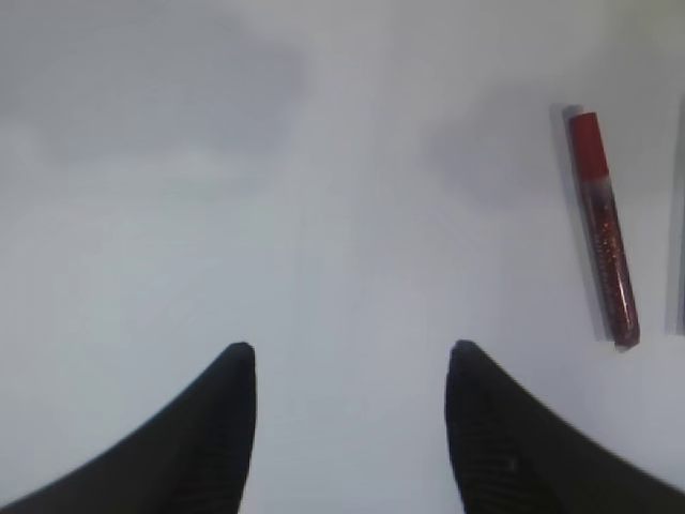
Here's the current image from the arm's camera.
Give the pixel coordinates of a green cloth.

not in view

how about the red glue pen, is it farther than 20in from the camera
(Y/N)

N

